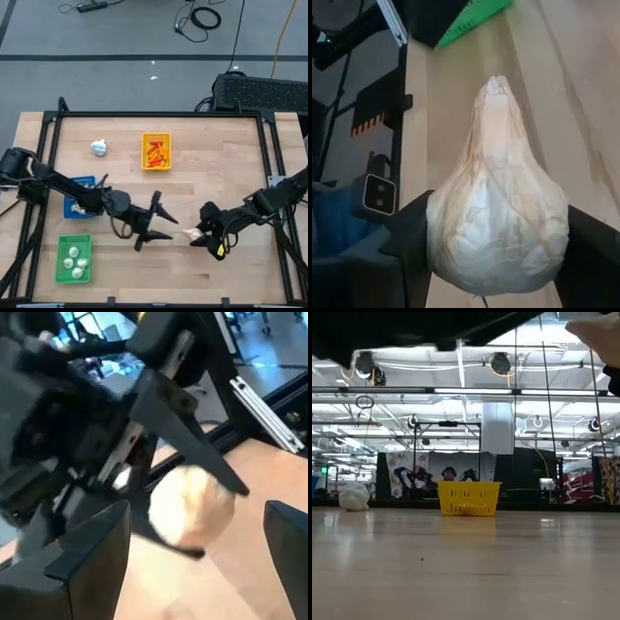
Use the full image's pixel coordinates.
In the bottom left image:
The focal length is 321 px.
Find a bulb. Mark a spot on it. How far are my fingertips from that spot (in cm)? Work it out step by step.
Where the fingertips would meet: pixel (202, 518), depth ≈ 11.0 cm
Bulb: pixel (191, 509), depth ≈ 15.8 cm
Ahead = object depth − fingertip depth = 15.8 − 11.0 = 4.8 cm
Right of the fingertips ≈ -0.1 cm
Down from the fingertips ≈ 0.3 cm
Total distance = √(ahead² + right² + down²) = √(4.8² + (-0.1)² + 0.3²) = 4.8 cm
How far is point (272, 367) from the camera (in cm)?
312.1
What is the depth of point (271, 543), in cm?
10.5
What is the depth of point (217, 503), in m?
0.164
